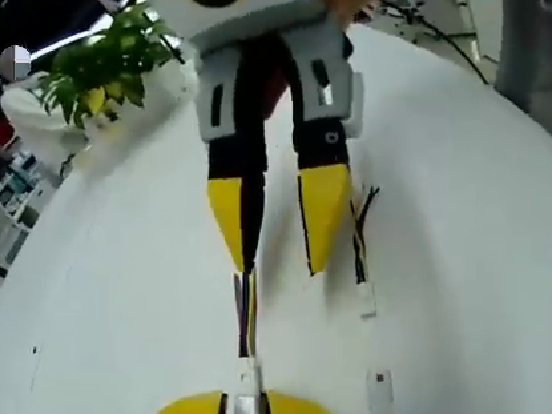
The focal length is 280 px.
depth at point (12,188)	2.87 metres
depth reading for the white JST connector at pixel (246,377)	0.13 metres
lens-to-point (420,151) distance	0.20 metres
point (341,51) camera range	0.13 metres
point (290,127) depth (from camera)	0.31 metres
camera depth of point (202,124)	0.15 metres
